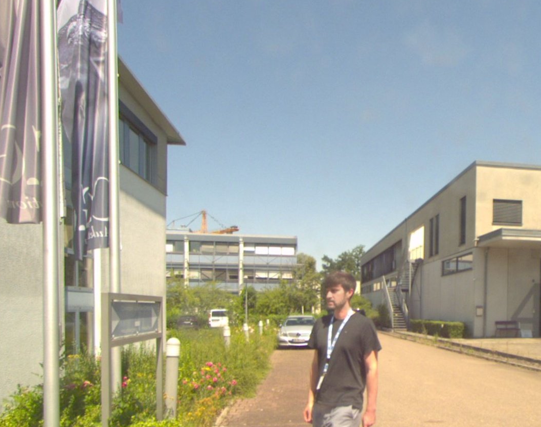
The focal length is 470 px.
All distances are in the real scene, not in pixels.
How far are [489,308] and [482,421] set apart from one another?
1798 centimetres

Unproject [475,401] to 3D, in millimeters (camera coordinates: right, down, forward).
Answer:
(3659, 3269, 7339)

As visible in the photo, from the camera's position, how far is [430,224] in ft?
104

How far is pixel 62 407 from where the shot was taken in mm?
6021

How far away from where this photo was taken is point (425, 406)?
7.17 meters

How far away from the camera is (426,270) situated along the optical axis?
104 ft

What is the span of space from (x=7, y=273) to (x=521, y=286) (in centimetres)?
2125

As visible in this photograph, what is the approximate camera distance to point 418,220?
35.1 metres

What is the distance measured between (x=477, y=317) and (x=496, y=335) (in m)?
1.41

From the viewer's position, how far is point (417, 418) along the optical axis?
635 cm

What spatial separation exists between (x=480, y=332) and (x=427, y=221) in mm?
12085

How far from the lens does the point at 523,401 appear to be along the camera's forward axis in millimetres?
7158

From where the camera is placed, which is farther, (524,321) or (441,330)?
(441,330)

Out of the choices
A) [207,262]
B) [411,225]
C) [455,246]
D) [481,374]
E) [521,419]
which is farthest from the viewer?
[207,262]

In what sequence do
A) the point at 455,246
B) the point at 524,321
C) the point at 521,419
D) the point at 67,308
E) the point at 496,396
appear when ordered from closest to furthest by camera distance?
the point at 521,419 → the point at 496,396 → the point at 67,308 → the point at 524,321 → the point at 455,246

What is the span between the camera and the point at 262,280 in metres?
55.9

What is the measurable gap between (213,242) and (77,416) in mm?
51375

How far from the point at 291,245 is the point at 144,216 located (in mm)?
38332

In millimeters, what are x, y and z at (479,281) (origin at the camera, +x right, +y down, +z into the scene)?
(10701, 3179, 22102)

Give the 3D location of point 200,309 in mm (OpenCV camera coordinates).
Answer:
(-6672, 9656, 48897)

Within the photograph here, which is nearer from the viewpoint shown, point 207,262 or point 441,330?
point 441,330

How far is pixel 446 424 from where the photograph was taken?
5905mm

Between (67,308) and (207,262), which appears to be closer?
(67,308)
